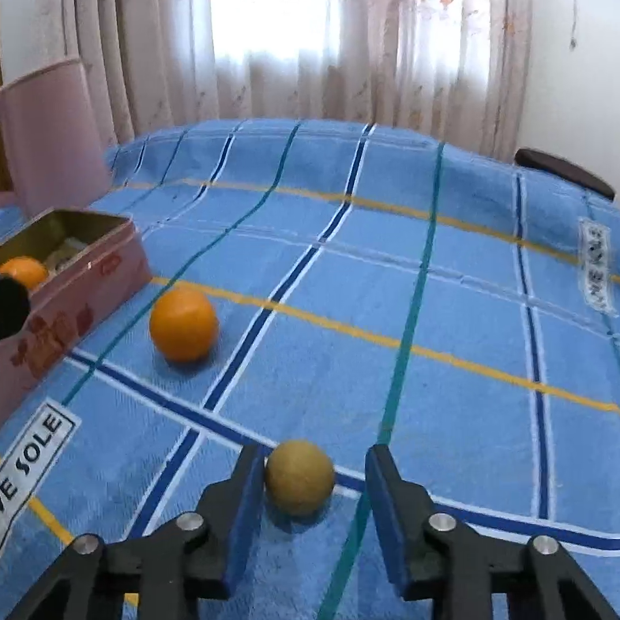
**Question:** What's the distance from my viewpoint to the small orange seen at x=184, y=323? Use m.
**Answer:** 0.158 m, roughly.

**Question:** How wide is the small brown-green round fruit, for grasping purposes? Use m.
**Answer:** 0.025 m wide.

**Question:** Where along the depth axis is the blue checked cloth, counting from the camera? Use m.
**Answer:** I'd say 0.157 m.

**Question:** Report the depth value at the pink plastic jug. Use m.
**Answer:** About 0.282 m from the camera.

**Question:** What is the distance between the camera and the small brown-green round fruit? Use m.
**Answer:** About 0.112 m from the camera.

